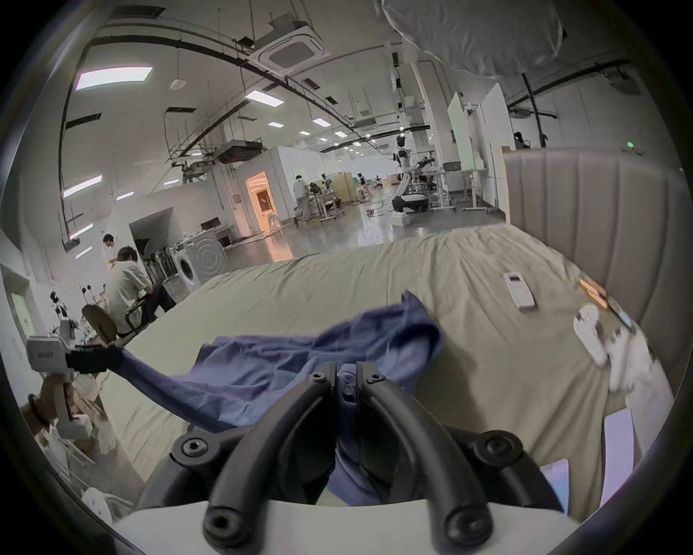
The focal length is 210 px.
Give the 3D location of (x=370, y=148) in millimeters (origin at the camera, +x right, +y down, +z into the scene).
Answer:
(888, -4764, 6560)

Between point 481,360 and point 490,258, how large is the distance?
1.352 feet

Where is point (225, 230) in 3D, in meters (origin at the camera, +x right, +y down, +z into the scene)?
(-4.770, -1.857, 7.009)

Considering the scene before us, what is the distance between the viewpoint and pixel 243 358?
16.55 inches

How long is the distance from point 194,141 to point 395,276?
22.853 ft

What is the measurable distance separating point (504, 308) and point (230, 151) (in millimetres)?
7895

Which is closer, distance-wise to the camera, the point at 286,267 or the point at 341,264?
the point at 341,264

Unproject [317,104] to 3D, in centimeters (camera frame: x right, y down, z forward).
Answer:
(-90.3, -530.9, 479.5)

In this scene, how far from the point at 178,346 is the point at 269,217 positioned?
6.893 metres

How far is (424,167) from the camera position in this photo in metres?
3.621

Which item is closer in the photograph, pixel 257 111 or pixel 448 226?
pixel 448 226

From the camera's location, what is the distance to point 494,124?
1.735m

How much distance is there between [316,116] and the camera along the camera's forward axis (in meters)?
5.959

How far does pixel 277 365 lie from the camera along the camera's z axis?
377mm

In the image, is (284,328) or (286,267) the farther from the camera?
(286,267)

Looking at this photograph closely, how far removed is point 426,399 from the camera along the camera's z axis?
0.258 meters

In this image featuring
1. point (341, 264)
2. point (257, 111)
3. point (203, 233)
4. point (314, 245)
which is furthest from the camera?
point (257, 111)

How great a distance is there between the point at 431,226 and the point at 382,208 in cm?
264.1

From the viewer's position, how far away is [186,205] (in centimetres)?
577.9

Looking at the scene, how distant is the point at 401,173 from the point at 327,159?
461.0 cm

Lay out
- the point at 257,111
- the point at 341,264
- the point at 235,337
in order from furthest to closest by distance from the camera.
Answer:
the point at 257,111 → the point at 341,264 → the point at 235,337

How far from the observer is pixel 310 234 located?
4.491 metres

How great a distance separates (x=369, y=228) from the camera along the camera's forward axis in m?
3.586
